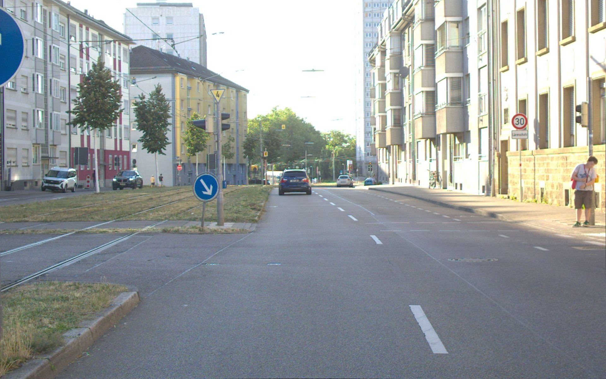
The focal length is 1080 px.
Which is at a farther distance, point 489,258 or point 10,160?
point 10,160

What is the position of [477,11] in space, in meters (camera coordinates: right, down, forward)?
(8.45, -8.29, 51.74)

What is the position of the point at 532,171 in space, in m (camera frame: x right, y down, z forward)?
(8.56, -0.50, 40.04)

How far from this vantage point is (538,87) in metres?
39.8

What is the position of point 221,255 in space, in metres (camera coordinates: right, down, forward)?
(-1.34, 1.16, 18.06)

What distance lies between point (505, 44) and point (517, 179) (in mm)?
5648

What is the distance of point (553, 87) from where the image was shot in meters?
37.6

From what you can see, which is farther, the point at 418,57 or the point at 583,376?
the point at 418,57

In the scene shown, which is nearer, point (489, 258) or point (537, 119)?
point (489, 258)

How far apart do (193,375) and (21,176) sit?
7360cm

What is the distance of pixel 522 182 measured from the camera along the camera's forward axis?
42.3 m

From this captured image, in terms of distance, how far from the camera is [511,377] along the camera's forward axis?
796 centimetres

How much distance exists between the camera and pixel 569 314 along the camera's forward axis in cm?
1123

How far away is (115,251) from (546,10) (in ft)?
79.6

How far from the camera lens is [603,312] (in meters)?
11.4

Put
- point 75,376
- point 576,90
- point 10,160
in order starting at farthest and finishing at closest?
1. point 10,160
2. point 576,90
3. point 75,376

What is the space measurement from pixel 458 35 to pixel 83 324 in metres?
46.0

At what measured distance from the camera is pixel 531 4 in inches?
1602

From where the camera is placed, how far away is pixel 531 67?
4090 centimetres

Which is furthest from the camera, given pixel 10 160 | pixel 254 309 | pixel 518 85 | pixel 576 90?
pixel 10 160

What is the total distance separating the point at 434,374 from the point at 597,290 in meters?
5.97

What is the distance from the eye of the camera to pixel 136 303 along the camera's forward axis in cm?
1112

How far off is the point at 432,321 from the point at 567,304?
205 centimetres
